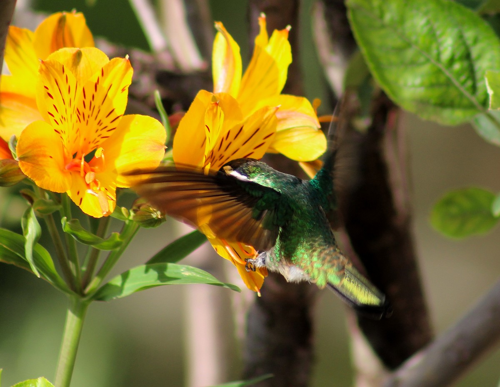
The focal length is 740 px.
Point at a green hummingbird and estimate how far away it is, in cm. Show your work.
Location: (269, 219)
Opposite edges: (137, 171), (389, 305)
Size in pixels = √((389 - 137)² + (305 - 171)²) = 285 px
Physical size ≈ 10.0 cm
Depth = focal length · physical size / size in pixels = 740 · 10.0 / 285 = 26.0 cm
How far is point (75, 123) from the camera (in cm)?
21.7
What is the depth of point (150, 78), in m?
0.36
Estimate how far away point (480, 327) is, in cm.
33.7
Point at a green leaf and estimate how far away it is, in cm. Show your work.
Location: (155, 279)
Opposite edges: (94, 294), (237, 286)
Size in pixels = √((237 - 94)² + (294 - 286)²) = 143 px
Physical size ≈ 4.2 cm
Depth = focal length · physical size / size in pixels = 740 · 4.2 / 143 = 21.7 cm
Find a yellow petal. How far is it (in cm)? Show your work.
Location: (102, 104)
Opposite edges: (82, 153), (121, 58)
Size in pixels = √((121 - 82)² + (153 - 58)²) = 103 px
Physical size ≈ 3.0 cm
Depth = focal length · physical size / size in pixels = 740 · 3.0 / 103 = 21.6 cm
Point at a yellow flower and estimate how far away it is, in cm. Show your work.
Location: (219, 147)
Opposite edges: (216, 93), (249, 288)
Size in pixels = √((249 - 216)² + (288 - 93)²) = 198 px
Physical size ≈ 5.9 cm
Depth = focal length · physical size / size in pixels = 740 · 5.9 / 198 = 22.1 cm
